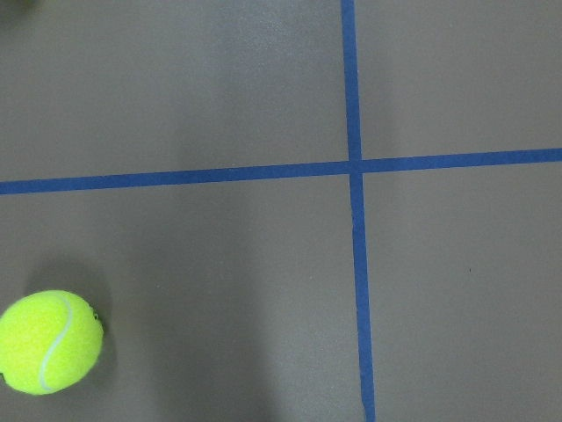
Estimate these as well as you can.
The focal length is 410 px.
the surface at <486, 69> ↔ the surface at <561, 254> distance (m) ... 0.155
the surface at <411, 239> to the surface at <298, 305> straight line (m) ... 0.102
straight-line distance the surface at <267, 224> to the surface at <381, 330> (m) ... 0.122
